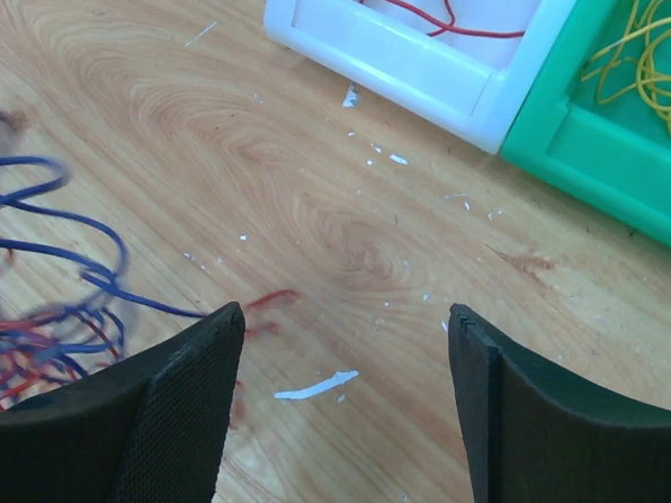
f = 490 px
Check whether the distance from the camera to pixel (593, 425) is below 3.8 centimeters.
no
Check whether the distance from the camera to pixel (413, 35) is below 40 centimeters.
yes
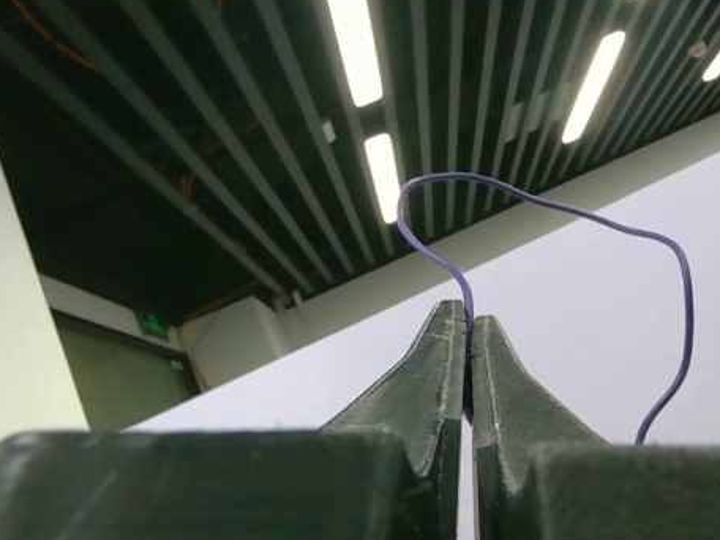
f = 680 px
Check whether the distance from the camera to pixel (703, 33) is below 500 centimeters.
yes
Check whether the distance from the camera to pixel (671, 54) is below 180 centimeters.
no
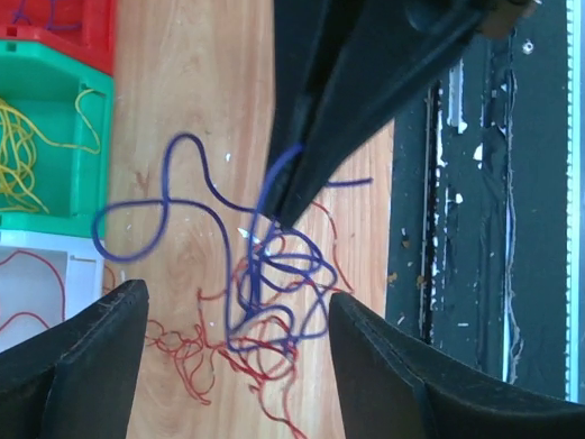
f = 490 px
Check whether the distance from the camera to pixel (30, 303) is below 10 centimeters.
no
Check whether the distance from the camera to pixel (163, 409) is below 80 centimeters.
yes
